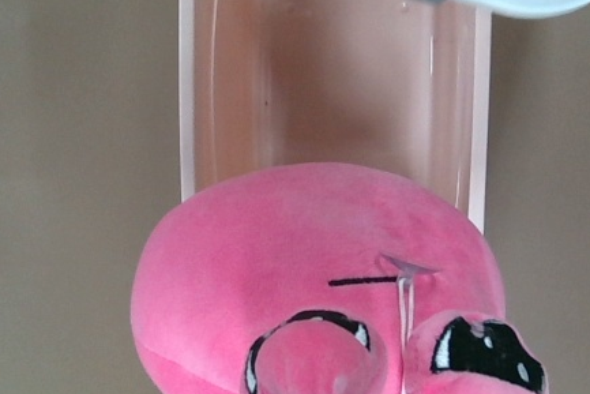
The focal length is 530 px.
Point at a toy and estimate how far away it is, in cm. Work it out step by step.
Position in the image: (324, 291)
Opposite edges: (135, 283), (520, 343)
Apparent span = √((520 − 135)² + (343 − 283)²) = 390 px
Real span ≈ 15.7 cm
Depth = focal length × real span / apparent span = 530 × 15.7 / 390 = 21.3 cm
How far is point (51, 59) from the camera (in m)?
0.556
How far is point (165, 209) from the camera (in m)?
0.564
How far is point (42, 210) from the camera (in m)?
0.573
